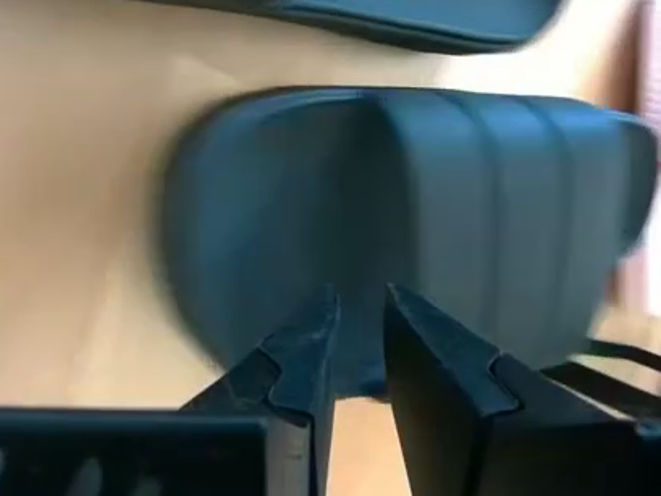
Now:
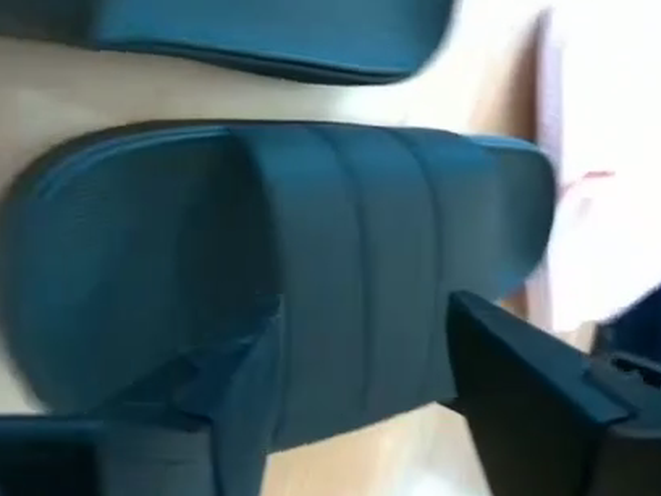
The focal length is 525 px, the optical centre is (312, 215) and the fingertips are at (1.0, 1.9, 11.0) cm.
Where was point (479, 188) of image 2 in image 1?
[603, 157]
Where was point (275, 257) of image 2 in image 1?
[408, 214]
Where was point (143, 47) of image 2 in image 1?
[297, 14]
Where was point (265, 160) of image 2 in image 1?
[404, 121]
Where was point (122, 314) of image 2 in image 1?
[263, 267]
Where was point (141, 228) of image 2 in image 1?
[282, 185]
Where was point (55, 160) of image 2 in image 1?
[206, 121]
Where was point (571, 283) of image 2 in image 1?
out of view
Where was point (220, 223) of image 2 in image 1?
[354, 182]
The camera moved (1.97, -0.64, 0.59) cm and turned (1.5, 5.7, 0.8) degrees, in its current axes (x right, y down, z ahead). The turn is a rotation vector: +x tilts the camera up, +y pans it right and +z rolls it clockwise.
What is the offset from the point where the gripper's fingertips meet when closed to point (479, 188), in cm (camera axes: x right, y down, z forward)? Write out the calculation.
Match in image 1: (603, 157)
Lens distortion: small
Without the rotation = (603, 157) rotated by (-1.5, -5.7, -0.8) degrees = (537, 170)
Parallax in x = 537 − 479 = 58 px
Pixels from centre = 537 − 312 = 225 px
Depth = (focal length × move right − pixels from centre × move ahead) ÷ parallax = (525 × 1.97 − 225 × 0.59) ÷ 58 = (1034.25 − 132.75) ÷ 58 = 901.5 ÷ 58 = 15.5 cm
Right of the camera = (x − centre x) × depth ÷ focal length = (479 − 312) × 15.5 ÷ 525 = 4.9 cm
Down from the camera = (y − centre y) × depth ÷ focal length = (188 − 215) × 15.5 ÷ 525 = -0.8 cm
Offset = (right, down, depth) − fingertips = (4.9, -0.8, 15.5) − (1.0, 1.9, 11.0) = (3.9, -2.7, 4.5) cm
Would closing now pinch that exact spot? no
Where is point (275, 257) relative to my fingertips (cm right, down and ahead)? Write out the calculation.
Match in image 1: (408, 214)
Lens distortion: small
Without the rotation = (408, 214) rotated by (-1.5, -5.7, -0.8) degrees = (355, 227)
Parallax in x = 355 − 275 = 80 px
Pixels from centre = 355 − 312 = 43 px
Depth = (focal length × move right − pixels from centre × move ahead) ÷ parallax = (525 × 1.97 − 43 × 0.59) ÷ 80 = (1034.25 − 25.37) ÷ 80 = 1008.88 ÷ 80 = 12.6 cm
Right of the camera = (x − centre x) × depth ÷ focal length = (275 − 312) × 12.6 ÷ 525 = -0.9 cm
Down from the camera = (y − centre y) × depth ÷ focal length = (257 − 215) × 12.6 ÷ 525 = 1.0 cm
Offset = (right, down, depth) − fingertips = (-0.9, 1.0, 12.6) − (1.0, 1.9, 11.0) = (-1.9, -0.9, 1.6) cm
Would closing now pinch that exact spot? no
